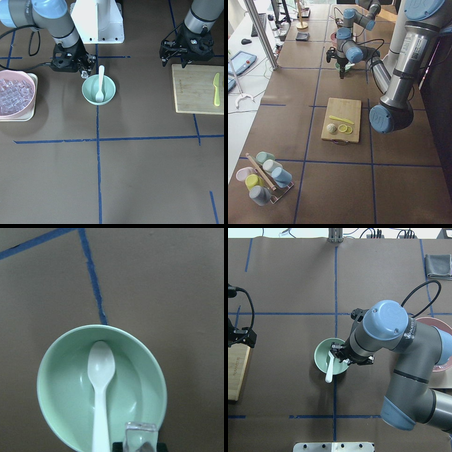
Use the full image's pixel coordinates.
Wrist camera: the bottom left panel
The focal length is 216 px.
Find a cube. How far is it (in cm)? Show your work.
Position in the image: (141, 433)
Edge pixels: (125, 436), (157, 436)
Size in the image = 157 - 125 = 32 px
True size ≈ 2.2 cm
Distance = focal length · true size / size in the image = 216 · 2.2 / 32 = 14.9 cm
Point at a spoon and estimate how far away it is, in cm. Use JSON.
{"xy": [101, 368], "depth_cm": 25.0}
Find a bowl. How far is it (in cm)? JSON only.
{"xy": [63, 382], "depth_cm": 25.7}
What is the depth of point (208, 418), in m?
0.247
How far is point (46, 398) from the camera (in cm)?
24.1
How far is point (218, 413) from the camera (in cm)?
24.4
